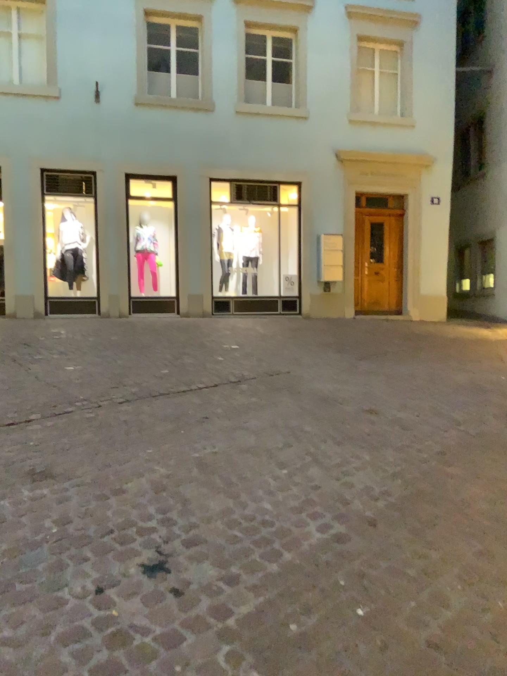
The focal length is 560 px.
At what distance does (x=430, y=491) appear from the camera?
2.92 metres

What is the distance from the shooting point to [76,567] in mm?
2139

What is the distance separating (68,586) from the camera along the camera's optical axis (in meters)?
2.02

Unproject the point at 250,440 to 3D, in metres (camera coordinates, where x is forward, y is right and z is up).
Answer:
(3.58, -0.01, -0.71)

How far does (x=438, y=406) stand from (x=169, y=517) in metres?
2.73

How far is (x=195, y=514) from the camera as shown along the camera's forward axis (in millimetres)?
2578

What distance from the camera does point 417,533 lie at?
2477 mm

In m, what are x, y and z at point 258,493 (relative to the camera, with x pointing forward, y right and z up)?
(2.83, 0.03, -0.83)

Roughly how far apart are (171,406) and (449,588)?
2.58 m

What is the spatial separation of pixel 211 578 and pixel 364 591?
571mm

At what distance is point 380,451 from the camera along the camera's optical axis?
347 cm

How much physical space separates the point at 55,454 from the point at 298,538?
160cm

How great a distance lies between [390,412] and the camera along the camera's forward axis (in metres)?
4.31

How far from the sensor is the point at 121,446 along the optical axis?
3.41 m

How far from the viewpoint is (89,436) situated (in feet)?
11.7

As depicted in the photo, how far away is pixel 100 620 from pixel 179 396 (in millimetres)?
2710

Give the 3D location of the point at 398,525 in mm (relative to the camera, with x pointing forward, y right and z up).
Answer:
(2543, 668, -890)
